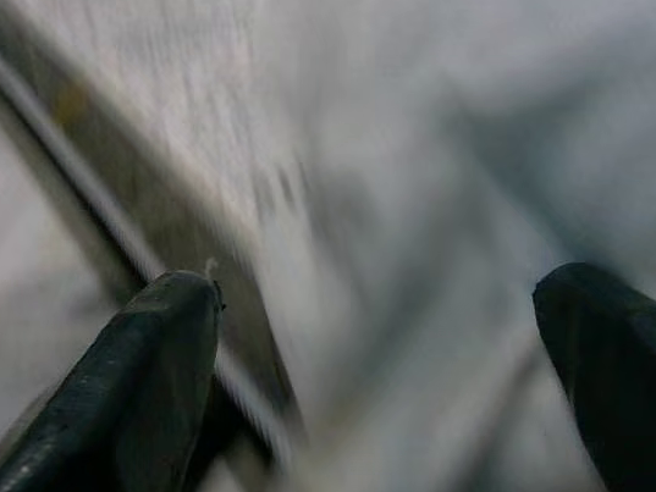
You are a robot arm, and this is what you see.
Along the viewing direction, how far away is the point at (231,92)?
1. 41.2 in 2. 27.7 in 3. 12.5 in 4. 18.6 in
3
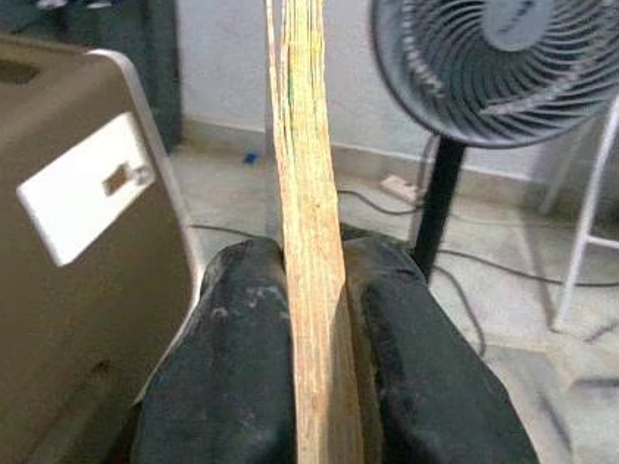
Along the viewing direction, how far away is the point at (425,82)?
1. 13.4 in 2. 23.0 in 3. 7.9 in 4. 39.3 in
2
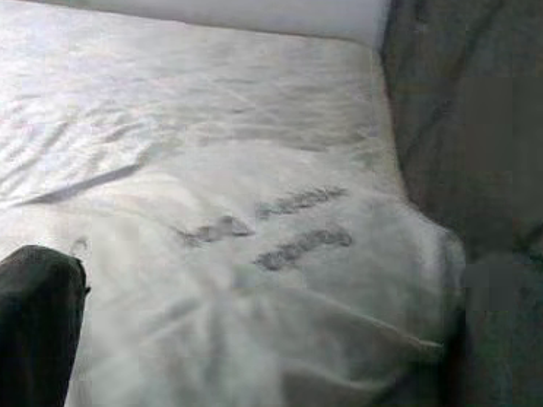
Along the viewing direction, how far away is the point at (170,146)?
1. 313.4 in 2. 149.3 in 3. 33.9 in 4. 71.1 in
3
